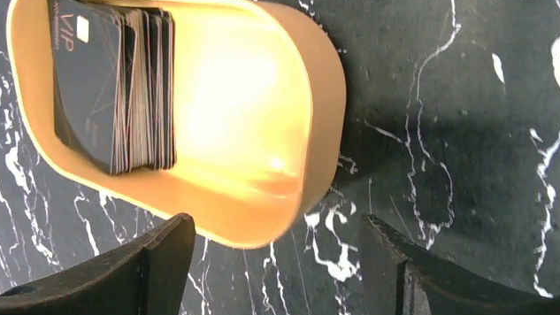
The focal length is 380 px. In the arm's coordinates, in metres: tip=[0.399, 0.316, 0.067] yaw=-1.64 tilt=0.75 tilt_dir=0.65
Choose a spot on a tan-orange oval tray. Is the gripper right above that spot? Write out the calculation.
Tan-orange oval tray: pixel (236, 92)
Where the gripper would land: (292, 209)
Gap right in the image ≈ -0.049 m
Gap up in the image ≈ 0.043 m
Image right, in the arm's axes = (cos(yaw), sin(yaw)) = (cos(-1.64), sin(-1.64)) = (-0.069, -0.998)
Image up, in the arm's axes = (-sin(yaw), cos(yaw)) = (0.998, -0.069)
Move = gap right · image right + gap up · image up = -0.049 · (-0.069, -0.998) + 0.043 · (0.998, -0.069) = (0.046, 0.046) m
Target = tip + move = (0.399, 0.316) + (0.046, 0.046) = (0.445, 0.362) m
Distance to move = √(0.046² + 0.046²) = 0.065 m
Lined up (within 0.02 m)? 0.065 ≥ 0.02, so no
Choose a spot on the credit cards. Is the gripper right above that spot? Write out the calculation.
Credit cards: pixel (108, 83)
Where the gripper would land: (292, 209)
Gap right in the image ≈ -0.107 m
Gap up in the image ≈ 0.047 m
Image right, in the arm's axes = (cos(yaw), sin(yaw)) = (cos(-1.64), sin(-1.64)) = (-0.069, -0.998)
Image up, in the arm's axes = (-sin(yaw), cos(yaw)) = (0.998, -0.069)
Move = gap right · image right + gap up · image up = -0.107 · (-0.069, -0.998) + 0.047 · (0.998, -0.069) = (0.054, 0.104) m
Target = tip + move = (0.399, 0.316) + (0.054, 0.104) = (0.453, 0.420) m
Distance to move = √(0.054² + 0.104²) = 0.117 m
Lined up (within 0.02 m)? 0.117 ≥ 0.02, so no
